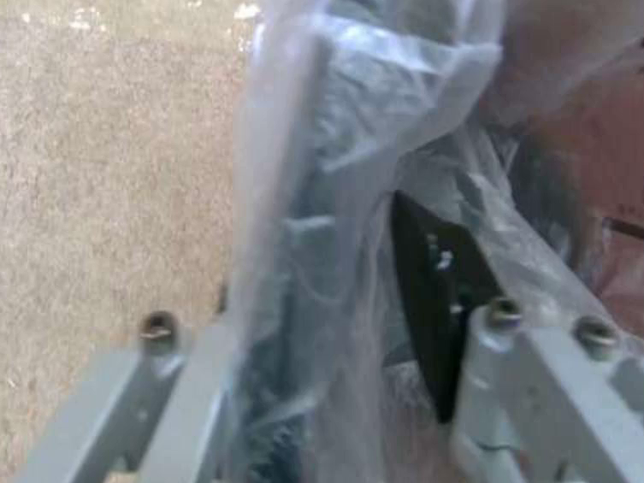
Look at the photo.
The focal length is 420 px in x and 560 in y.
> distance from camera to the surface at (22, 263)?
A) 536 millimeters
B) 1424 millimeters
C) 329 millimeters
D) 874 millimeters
C
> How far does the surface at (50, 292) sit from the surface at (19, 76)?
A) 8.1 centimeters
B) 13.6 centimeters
B
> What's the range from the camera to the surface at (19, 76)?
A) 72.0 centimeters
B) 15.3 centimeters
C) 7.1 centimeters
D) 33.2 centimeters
D
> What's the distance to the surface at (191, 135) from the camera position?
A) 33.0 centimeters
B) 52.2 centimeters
A
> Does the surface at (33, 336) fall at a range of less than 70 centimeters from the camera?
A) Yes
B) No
A
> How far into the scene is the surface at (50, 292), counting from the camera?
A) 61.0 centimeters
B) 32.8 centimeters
B
